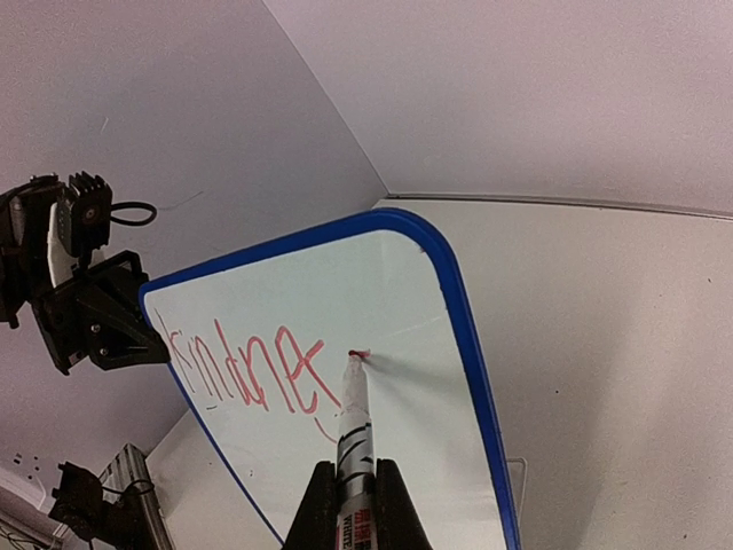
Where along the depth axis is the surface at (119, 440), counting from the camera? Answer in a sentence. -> Measured from the camera, the surface at (119, 440) is 59.7 centimetres away.
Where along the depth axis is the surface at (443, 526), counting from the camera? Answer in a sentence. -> Measured from the camera, the surface at (443, 526) is 15.8 centimetres away.
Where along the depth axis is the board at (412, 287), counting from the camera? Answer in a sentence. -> Measured from the camera, the board at (412, 287) is 11.9 centimetres away.
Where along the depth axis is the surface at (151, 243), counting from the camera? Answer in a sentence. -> Measured from the camera, the surface at (151, 243) is 59.6 centimetres away.
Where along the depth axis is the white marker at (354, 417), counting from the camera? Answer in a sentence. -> Measured from the camera, the white marker at (354, 417) is 10.9 centimetres away.
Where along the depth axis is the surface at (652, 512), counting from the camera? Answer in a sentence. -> Measured from the camera, the surface at (652, 512) is 20.4 centimetres away.
